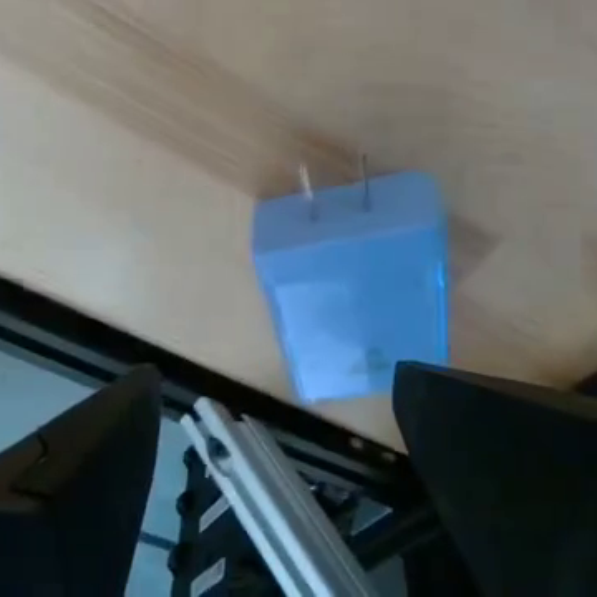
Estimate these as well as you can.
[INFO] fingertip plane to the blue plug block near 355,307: 1.1 in
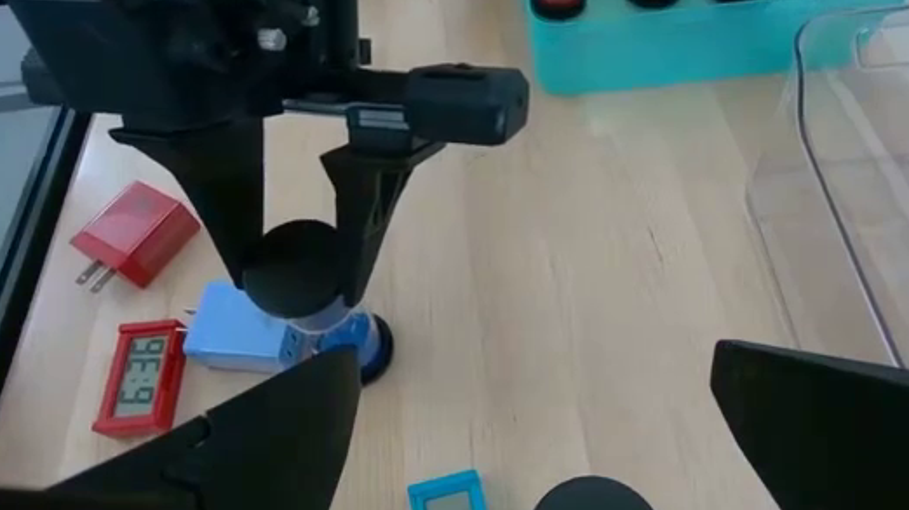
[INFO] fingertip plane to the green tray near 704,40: 12.6 in
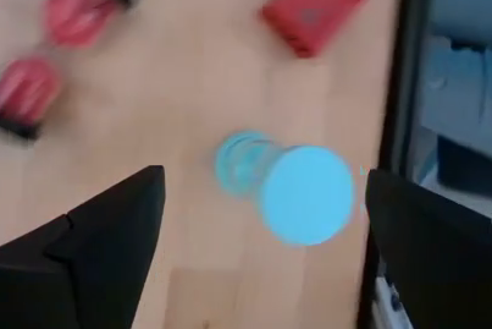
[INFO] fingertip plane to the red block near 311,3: 6.2 in
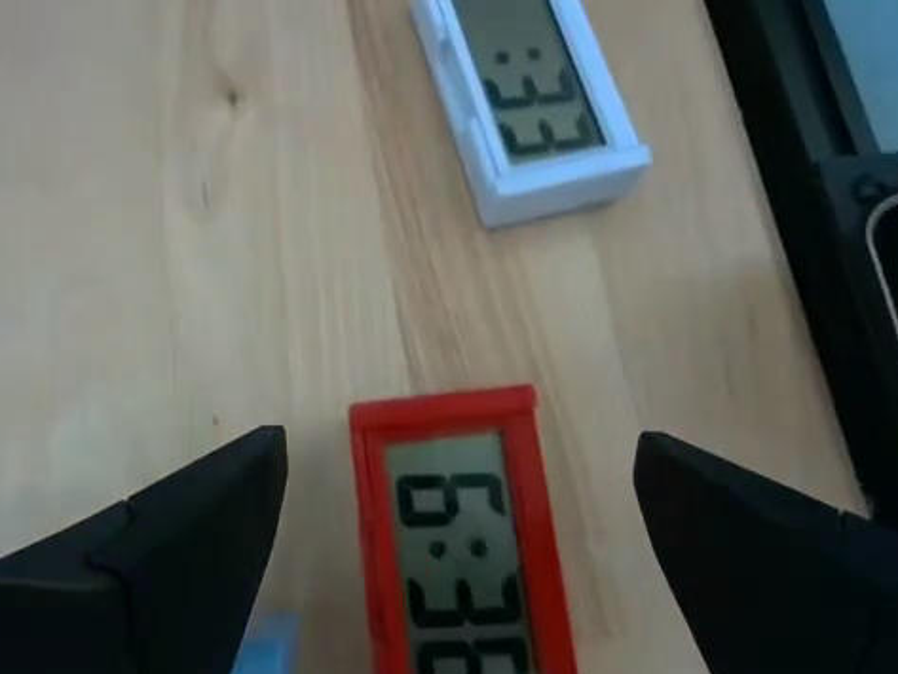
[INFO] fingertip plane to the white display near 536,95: 1.9 in
